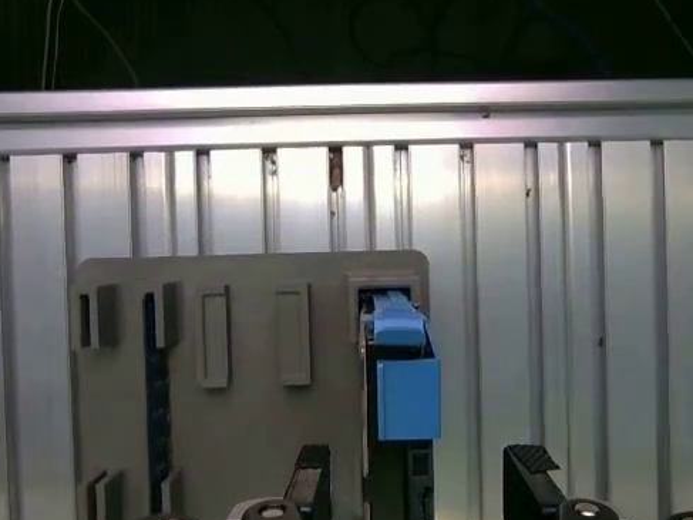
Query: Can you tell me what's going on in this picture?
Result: A gripper's two fingers reach toward a grey plate with slots and a bright blue part on its right side, all set against a grooved silver metal surface.
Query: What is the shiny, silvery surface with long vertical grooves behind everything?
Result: A grooved metal panel
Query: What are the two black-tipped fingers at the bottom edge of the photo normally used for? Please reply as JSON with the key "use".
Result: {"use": "gripping and holding objects"}
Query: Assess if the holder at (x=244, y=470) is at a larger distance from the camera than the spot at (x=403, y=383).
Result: Yep.
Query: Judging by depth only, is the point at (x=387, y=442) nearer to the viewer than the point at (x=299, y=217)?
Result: Yep.
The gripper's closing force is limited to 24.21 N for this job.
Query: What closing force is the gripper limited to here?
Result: The gripper's closing force is limited to 24.21 N.
